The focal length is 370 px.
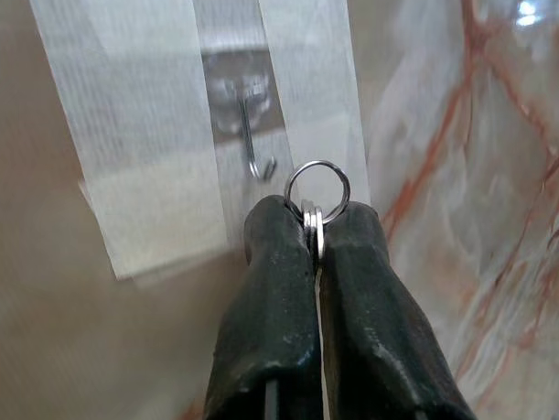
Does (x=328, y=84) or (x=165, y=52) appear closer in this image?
(x=165, y=52)

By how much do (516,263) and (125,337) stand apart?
29.4cm

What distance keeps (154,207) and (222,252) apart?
2.8 cm

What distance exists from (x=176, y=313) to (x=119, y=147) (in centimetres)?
5.5

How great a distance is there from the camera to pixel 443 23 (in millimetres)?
155

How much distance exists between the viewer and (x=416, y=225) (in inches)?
7.35

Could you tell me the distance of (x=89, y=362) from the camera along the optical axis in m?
0.11

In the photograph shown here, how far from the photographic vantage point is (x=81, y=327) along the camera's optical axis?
4.06 inches

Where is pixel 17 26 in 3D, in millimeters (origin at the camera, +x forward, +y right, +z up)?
(77, -55, 38)

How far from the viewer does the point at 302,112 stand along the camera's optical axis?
4.90 inches

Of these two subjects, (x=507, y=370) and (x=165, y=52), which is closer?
(x=165, y=52)

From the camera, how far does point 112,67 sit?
8.9cm

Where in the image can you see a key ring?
(317, 191)

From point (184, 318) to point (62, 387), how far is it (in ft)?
0.12

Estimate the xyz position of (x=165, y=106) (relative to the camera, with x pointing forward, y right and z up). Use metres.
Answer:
(0.099, -0.030, 0.028)

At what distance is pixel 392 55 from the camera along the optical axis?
0.14 m

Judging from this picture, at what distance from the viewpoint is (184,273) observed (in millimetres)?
116
